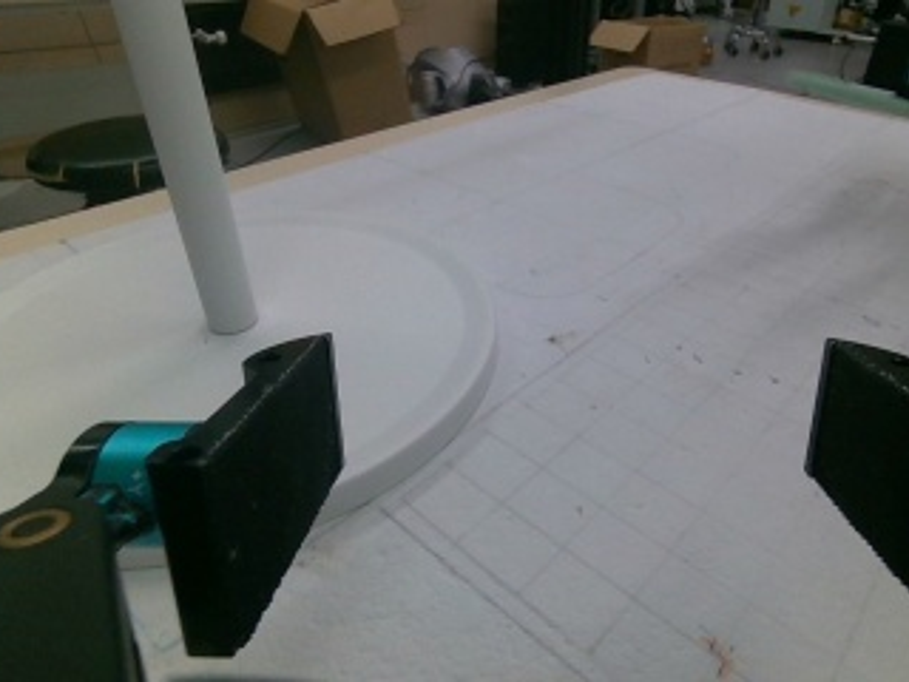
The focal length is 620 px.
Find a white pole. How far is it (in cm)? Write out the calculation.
Pixel: (197, 220)
Edges: (163, 170), (218, 155)
Size in pixels = sqrt((218 - 163)**2 + (170 - 155)**2) = 57 px
Real size ~ 1.8 cm
Distance = focal length * real size / size in pixels = 620 * 1.8 / 57 = 19.6 cm
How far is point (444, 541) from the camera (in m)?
0.178
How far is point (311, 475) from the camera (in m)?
0.093
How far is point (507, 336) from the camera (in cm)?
26.3
